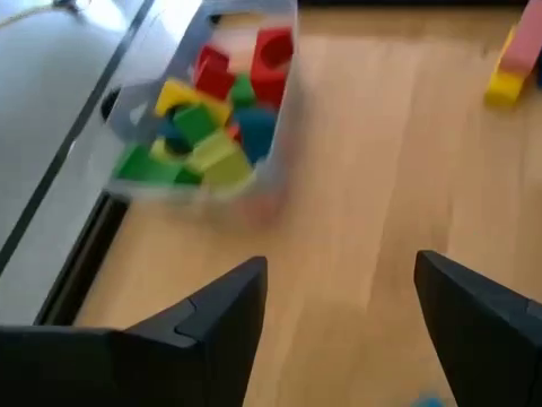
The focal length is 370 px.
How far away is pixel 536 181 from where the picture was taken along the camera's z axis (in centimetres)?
26.4

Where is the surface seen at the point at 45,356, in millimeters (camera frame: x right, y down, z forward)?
(-22, 15, 36)

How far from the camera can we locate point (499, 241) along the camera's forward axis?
0.834 ft

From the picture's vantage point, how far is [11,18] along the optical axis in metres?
2.407

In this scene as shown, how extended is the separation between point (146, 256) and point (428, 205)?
246 mm

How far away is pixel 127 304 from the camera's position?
0.319 m

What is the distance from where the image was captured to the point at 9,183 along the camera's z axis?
68.35 inches

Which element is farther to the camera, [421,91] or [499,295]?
[421,91]

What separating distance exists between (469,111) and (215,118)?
21.9 cm

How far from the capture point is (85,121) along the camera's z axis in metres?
1.779

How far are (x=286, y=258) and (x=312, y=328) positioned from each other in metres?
0.059

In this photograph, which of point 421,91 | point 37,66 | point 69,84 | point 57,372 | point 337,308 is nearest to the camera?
point 57,372

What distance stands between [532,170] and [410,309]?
14.6 centimetres

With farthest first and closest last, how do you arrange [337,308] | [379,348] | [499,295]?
[337,308] → [379,348] → [499,295]

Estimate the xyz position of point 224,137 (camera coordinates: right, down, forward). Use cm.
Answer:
(-3.3, -4.8, 26.9)

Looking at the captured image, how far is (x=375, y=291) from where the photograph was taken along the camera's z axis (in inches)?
10.46

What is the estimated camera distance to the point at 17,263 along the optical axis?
1521 millimetres

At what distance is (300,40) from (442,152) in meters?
0.200

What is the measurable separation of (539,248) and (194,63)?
37.0 cm

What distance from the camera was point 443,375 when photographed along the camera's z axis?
23.0 centimetres

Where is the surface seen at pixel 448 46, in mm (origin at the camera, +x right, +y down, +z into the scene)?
(171, -151, 340)

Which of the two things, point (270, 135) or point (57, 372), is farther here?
point (270, 135)

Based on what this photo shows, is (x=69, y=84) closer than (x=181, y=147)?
No
